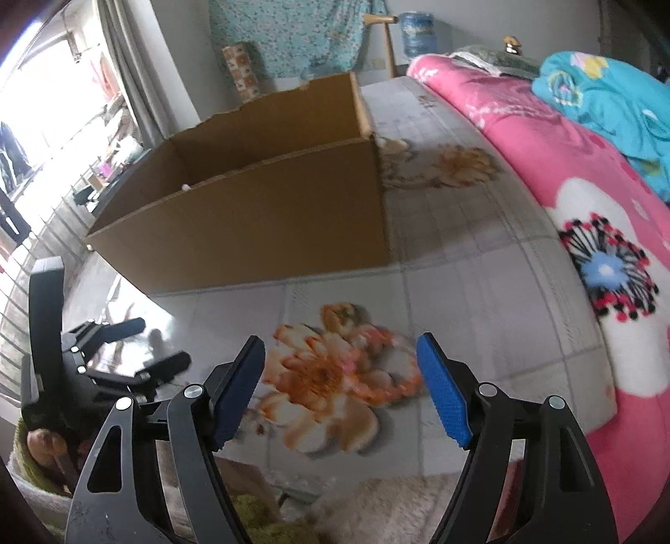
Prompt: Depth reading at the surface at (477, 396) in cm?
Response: 7 centimetres.

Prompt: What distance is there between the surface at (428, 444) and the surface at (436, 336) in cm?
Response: 7 centimetres.

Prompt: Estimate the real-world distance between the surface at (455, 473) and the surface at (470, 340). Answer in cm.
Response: 9 centimetres.

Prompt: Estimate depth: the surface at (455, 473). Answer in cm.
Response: 11 centimetres.

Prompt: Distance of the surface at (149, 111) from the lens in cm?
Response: 113 centimetres.

